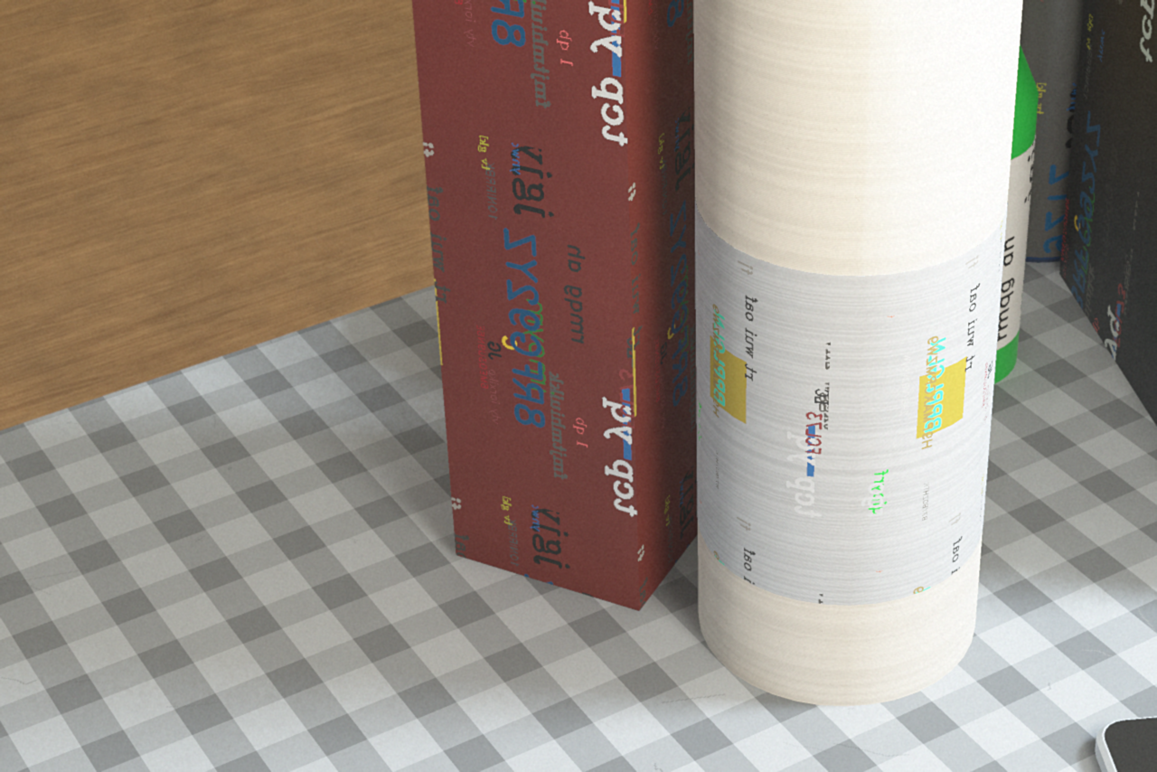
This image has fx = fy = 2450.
Prompt: Determine whether point (768, 381) is positioned farther from the camera than point (991, 513).
Response: Nope.

Prompt: Measure how far point (497, 346) and point (896, 669) are from each other. I need it in inches.
Response: 6.2 inches.

Prompt: Let me know whether point (472, 315) is farther from the camera than 10 inches.
Response: Yep.

Prompt: Compute the depth of point (497, 346) in camera coordinates. I need it in inches.
Response: 29.7 inches.

Prompt: Depth estimate for point (575, 247), please. I need it in inches.
Response: 28.3 inches.

Prompt: Can you tell how far point (652, 397) is from the camera, in inches?
Response: 29.6 inches.

Prompt: Can you measure point (768, 381) to point (472, 315), in inches?
Response: 4.3 inches.

